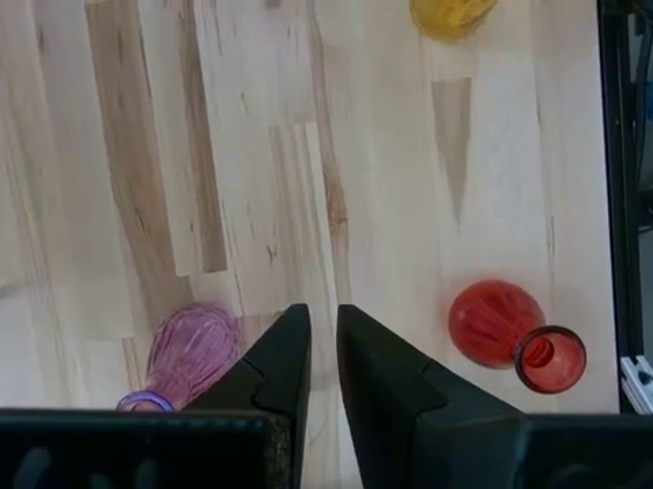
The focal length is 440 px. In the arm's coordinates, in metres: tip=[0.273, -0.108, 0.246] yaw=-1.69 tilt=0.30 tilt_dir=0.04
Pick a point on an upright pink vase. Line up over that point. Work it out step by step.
Upright pink vase: at (193, 349)
Going straight down, the gripper lands at: (316, 256)
Gap right in the picture ≈ -0.102 m
Gap up in the picture ≈ -0.078 m
Picture right, in the arm's axes = (cos(yaw), sin(yaw)) = (cos(-1.69), sin(-1.69)) = (-0.119, -0.993)
Picture up, in the arm's axes = (-sin(yaw), cos(yaw)) = (0.993, -0.119)
Move = gap right × picture right + gap up × picture up = -0.102 × (-0.119, -0.993) + (-0.078) × (0.993, -0.119) = (-0.065, 0.111) m
Target = tip + move = (0.273, -0.108) + (-0.065, 0.111) = (0.208, 0.003) m
Distance to move = √((-0.065)² + 0.111²) = 0.129 m
Lined up already (within 0.02 m)? 0.129 ≥ 0.02, so no
